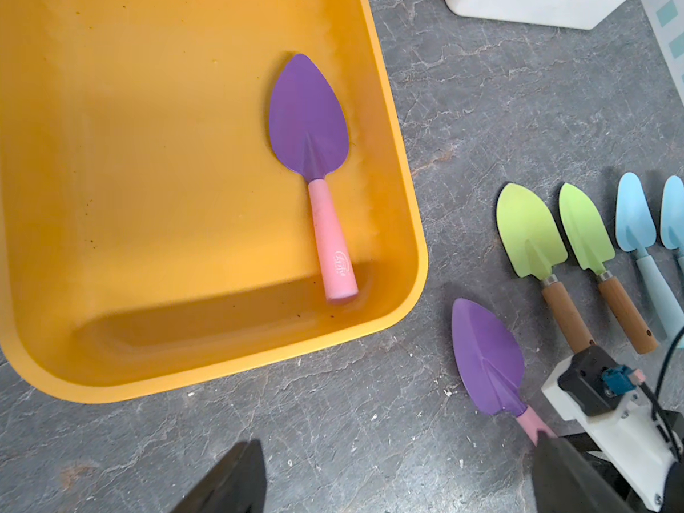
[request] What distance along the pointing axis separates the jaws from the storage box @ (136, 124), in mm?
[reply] 245
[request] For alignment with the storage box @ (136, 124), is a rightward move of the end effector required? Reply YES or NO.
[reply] NO
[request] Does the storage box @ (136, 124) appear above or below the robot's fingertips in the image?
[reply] above
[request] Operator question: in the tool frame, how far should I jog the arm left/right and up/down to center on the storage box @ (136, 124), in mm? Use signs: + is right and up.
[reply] -199, 35
